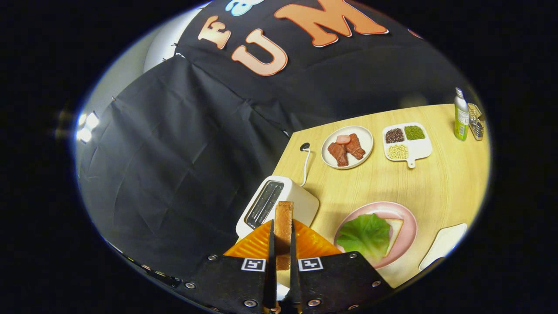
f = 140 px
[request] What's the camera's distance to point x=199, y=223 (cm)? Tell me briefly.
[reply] Point x=199, y=223 sits 74.3 centimeters from the camera.
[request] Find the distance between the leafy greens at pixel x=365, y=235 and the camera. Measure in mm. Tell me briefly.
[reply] The camera sees the leafy greens at pixel x=365, y=235 at a depth of 243 millimeters.
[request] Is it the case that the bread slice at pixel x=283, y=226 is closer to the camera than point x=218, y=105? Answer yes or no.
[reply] Yes.
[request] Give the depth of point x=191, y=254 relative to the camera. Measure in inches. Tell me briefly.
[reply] The estimated depth of point x=191, y=254 from the camera is 25.2 inches.
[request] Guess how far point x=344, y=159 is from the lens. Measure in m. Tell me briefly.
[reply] Looking through the camera, point x=344, y=159 is about 0.446 meters away.
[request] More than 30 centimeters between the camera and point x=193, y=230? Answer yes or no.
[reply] Yes.
